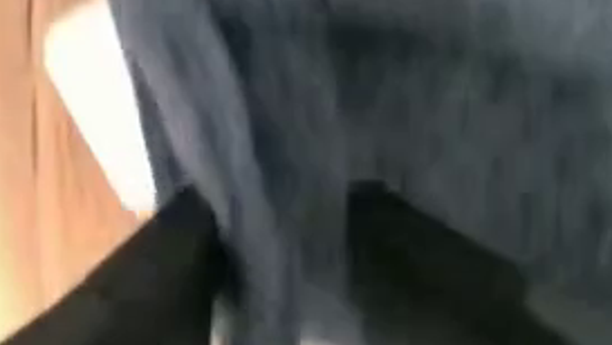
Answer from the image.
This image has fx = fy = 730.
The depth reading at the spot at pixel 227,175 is one hundred twelve millimetres.
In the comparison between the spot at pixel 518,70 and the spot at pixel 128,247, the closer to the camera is the spot at pixel 128,247.
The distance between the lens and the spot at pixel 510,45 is one hundred nineteen millimetres.
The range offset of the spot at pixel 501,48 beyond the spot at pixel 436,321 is forty millimetres.
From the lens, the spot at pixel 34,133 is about one hundred twenty-three millimetres away.
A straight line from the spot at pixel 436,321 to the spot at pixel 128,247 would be thirty-four millimetres long.
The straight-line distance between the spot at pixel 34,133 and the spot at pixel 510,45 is eighty-one millimetres.
